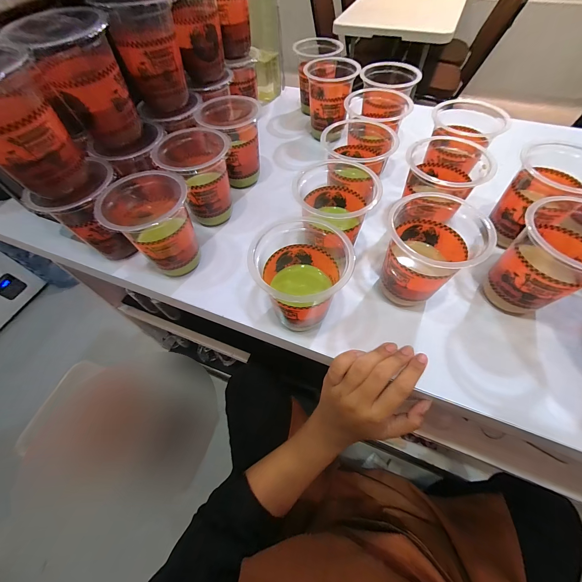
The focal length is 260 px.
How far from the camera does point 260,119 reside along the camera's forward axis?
0.546 m

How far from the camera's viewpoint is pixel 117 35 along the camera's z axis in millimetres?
299

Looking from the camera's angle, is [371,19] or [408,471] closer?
[408,471]

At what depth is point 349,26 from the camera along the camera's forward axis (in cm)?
144.6

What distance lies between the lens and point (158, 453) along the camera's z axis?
120.9cm

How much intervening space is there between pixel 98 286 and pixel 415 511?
89.8 cm

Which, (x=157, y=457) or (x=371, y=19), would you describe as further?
(x=371, y=19)

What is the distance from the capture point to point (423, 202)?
0.993 ft

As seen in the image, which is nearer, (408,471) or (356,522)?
(356,522)

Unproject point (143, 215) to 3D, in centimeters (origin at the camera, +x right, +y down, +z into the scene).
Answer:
(-17.7, -9.1, 31.4)

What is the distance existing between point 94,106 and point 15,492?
1.470 meters

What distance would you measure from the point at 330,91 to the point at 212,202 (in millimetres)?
298

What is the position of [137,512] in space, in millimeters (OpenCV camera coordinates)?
(-635, 919, 1083)

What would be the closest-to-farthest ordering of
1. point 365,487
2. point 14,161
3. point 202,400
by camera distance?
point 14,161, point 365,487, point 202,400

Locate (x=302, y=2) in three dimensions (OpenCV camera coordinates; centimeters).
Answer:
(7.8, -194.4, 176.4)

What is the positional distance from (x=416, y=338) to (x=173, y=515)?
4.403 feet

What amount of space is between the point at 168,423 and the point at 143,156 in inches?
50.98

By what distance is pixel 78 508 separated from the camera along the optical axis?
1.045m

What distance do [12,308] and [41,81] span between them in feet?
5.313

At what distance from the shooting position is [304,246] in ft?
0.893

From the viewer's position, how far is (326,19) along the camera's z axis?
1617 millimetres

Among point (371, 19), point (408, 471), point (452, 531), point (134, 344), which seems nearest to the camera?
point (452, 531)

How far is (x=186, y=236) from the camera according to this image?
12.24 inches
